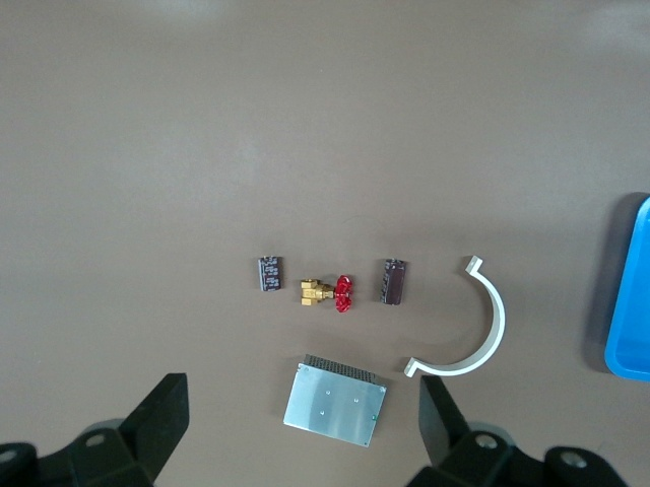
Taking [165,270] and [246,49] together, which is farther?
[165,270]

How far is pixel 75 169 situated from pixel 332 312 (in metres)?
0.439

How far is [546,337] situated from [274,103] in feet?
1.704

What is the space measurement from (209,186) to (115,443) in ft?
1.660

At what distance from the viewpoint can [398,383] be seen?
595mm

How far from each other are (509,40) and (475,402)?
51.9cm

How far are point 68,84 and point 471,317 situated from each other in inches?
26.72

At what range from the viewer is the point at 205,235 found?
1.915ft

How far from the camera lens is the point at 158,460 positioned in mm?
124

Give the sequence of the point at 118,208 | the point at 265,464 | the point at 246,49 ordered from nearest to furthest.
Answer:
the point at 246,49 → the point at 118,208 → the point at 265,464

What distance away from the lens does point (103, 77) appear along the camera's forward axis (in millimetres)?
563

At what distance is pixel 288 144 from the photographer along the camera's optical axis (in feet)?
1.840

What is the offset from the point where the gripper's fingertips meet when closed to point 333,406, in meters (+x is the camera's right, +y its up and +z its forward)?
(0.018, -0.166, 0.400)

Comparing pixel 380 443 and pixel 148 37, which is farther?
pixel 380 443

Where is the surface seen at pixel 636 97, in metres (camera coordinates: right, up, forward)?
(0.416, 0.203, 0.528)

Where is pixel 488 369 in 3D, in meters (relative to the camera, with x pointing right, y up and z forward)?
(0.238, -0.182, 0.584)

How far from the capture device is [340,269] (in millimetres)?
579

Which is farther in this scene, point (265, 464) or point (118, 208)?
point (265, 464)

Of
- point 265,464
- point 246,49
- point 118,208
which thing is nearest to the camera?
point 246,49

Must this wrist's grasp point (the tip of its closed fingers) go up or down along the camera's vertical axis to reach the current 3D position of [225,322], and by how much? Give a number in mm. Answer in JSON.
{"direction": "down", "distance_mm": 51}

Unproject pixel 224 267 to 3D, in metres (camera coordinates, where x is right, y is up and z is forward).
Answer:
(-0.154, -0.029, 0.588)

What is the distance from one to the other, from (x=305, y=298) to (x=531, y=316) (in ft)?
1.086

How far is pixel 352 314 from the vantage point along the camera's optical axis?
586mm

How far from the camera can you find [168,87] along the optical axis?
1.837 ft

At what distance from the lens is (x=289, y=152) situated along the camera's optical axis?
56.2cm

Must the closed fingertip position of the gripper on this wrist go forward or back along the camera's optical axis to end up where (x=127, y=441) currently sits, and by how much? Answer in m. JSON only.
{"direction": "back", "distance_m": 0.054}

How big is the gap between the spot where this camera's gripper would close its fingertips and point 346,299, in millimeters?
385
